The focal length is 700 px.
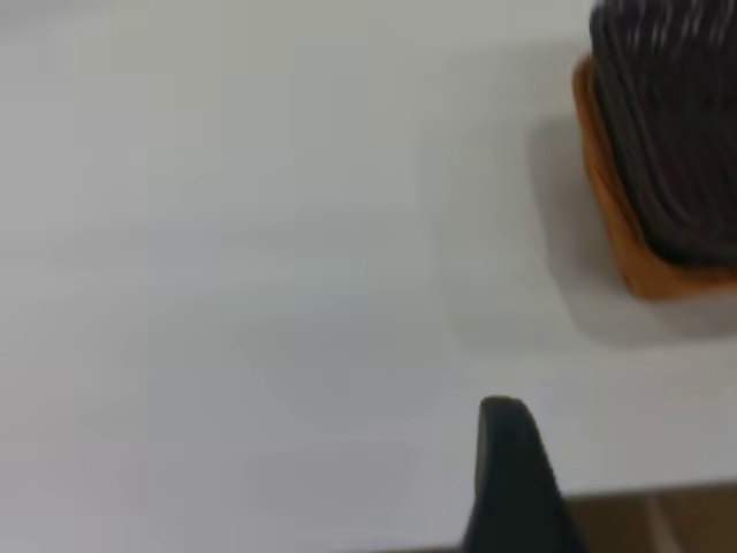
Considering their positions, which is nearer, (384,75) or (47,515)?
(47,515)

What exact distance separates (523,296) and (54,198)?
1.217 ft

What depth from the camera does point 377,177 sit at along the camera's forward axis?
0.58 m

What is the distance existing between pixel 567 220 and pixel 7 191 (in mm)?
442

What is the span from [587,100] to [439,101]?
0.15 metres

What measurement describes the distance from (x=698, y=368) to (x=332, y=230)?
0.29m

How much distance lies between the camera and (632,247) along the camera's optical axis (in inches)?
18.34

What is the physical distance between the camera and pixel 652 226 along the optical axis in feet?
1.46

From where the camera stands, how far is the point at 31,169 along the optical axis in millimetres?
567

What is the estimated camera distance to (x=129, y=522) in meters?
0.45

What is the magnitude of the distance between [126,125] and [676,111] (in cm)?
43.0

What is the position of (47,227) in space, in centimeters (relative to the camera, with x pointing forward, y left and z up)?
(54.4, 25.1, 4.4)

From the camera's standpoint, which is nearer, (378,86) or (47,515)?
(47,515)

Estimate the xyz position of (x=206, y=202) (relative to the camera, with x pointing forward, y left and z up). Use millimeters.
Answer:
(560, 134, 66)

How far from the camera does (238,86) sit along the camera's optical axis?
0.61 metres

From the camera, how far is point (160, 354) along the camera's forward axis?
50.1 cm

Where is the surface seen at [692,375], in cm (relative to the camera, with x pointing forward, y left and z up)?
(51.1, -22.7, -6.5)

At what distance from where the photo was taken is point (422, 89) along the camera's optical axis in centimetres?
62.3

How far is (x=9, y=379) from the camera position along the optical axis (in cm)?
48.9

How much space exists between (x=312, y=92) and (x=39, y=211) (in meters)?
0.24
